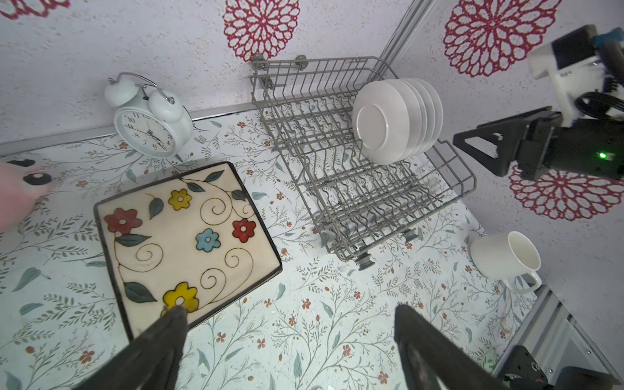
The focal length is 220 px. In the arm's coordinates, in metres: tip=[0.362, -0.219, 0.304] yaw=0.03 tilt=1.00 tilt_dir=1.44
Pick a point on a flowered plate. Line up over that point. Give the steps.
Flowered plate: pixel (191, 252)
Where the gripper would land: (243, 324)
Gap right in the picture ~ -0.088 m
Gap up in the picture ~ 0.089 m
Picture right, in the arm's axes = (cos(yaw), sin(yaw)) = (cos(0.03), sin(0.03)) = (1.000, 0.030)
Picture up, in the arm's axes = (-sin(yaw), cos(yaw)) = (-0.030, 1.000)
Move = gap right * picture right + gap up * picture up = -0.088 * (1.000, 0.030) + 0.089 * (-0.030, 1.000) = (-0.091, 0.086) m
Target = tip + move = (0.362, -0.219) + (-0.091, 0.086) = (0.271, -0.133) m
Length of the move = sqrt((-0.091)**2 + 0.086**2) = 0.125 m
Lined up to begin with (within 0.02 m)? 0.125 >= 0.02, so no
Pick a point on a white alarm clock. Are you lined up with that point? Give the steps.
White alarm clock: pixel (152, 118)
Where the gripper would land: (243, 324)
Gap right in the picture ~ -0.173 m
Gap up in the picture ~ 0.262 m
Picture right, in the arm's axes = (cos(yaw), sin(yaw)) = (cos(0.03), sin(0.03)) = (1.000, 0.030)
Picture up, in the arm's axes = (-sin(yaw), cos(yaw)) = (-0.030, 1.000)
Move = gap right * picture right + gap up * picture up = -0.173 * (1.000, 0.030) + 0.262 * (-0.030, 1.000) = (-0.181, 0.257) m
Target = tip + move = (0.362, -0.219) + (-0.181, 0.257) = (0.181, 0.038) m
Length of the move = sqrt((-0.181)**2 + 0.257**2) = 0.314 m
Lined up (within 0.02 m)? 0.314 >= 0.02, so no
